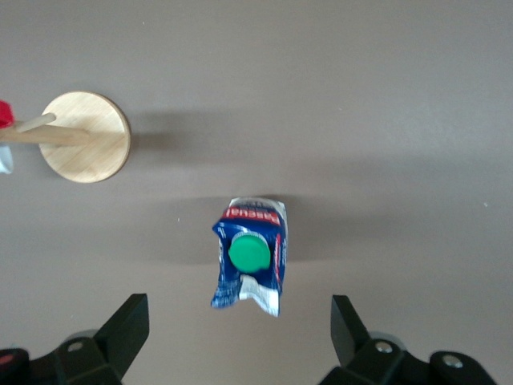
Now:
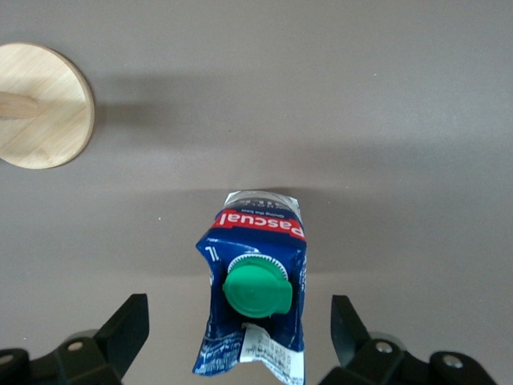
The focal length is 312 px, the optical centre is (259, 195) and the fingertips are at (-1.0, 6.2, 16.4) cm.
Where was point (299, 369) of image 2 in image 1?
[275, 301]
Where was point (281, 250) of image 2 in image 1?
[265, 231]
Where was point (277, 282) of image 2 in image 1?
[262, 250]
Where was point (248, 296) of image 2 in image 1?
[244, 258]
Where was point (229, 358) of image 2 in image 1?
[232, 296]
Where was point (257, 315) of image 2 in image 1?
[249, 269]
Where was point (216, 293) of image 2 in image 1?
[224, 257]
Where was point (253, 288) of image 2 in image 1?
[247, 253]
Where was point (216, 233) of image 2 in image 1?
[224, 221]
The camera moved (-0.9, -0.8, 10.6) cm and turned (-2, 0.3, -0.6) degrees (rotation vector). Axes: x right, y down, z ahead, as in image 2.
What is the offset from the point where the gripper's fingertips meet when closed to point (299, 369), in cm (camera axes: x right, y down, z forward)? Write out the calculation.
Match in image 1: (275, 301)
Lens distortion: small
Without the rotation = (275, 301) rotated by (2, -0.3, 0.6) degrees = (272, 289)
Parallax in y = 289 - 369 = -80 px
Pixels from centre = 289 - 195 = 94 px
Depth = (focal length * move down - pixels from centre * move ahead) / parallax = (312 * (-0.8) - 94 * 10.6) / (-80) = (-249.6 - 996.4) / (-80) = -1246 / (-80) = 15.6 cm
Right of the camera = (x - centre x) * depth / focal length = (299 - 259) * 15.6 / 312 = 2.0 cm
Down from the camera = (y - centre y) * depth / focal length = (369 - 195) * 15.6 / 312 = 8.7 cm
Offset = (right, down, depth) - fingertips = (2.0, 8.7, 15.6) - (-1.0, 6.2, 16.4) = (3.0, 2.5, -0.8) cm
Would the fingertips close on that exact spot? no
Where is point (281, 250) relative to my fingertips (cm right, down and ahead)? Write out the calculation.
Match in image 1: (265, 231)
Lens distortion: small
Without the rotation = (265, 231) rotated by (2, -0.3, 0.6) degrees = (263, 220)
Parallax in y = 220 - 250 = -30 px
Pixels from centre = 220 - 195 = 25 px
Depth = (focal length * move down - pixels from centre * move ahead) / parallax = (312 * (-0.8) - 25 * 10.6) / (-30) = (-249.6 - 265) / (-30) = -514.6 / (-30) = 17.2 cm
Right of the camera = (x - centre x) * depth / focal length = (281 - 259) * 17.2 / 312 = 1.2 cm
Down from the camera = (y - centre y) * depth / focal length = (250 - 195) * 17.2 / 312 = 3.0 cm
Offset = (right, down, depth) - fingertips = (1.2, 3.0, 17.2) - (-1.0, 6.2, 16.4) = (2.2, -3.2, 0.8) cm
Would the fingertips close on that exact spot? no
